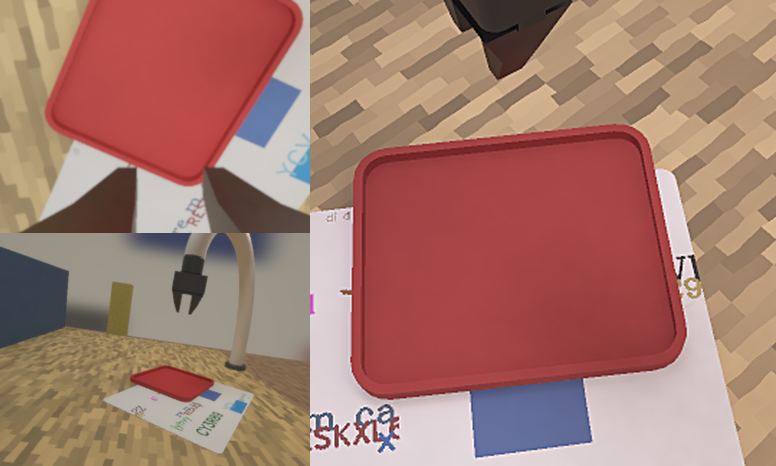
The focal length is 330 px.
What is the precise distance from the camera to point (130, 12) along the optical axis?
0.315m

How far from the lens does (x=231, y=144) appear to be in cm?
37.9

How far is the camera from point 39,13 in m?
0.319

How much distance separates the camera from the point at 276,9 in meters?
0.316

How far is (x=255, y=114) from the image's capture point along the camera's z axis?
36.4 centimetres

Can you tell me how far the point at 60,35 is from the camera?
32.8 cm

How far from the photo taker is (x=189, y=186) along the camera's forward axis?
385 millimetres

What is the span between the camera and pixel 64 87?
34.6 centimetres
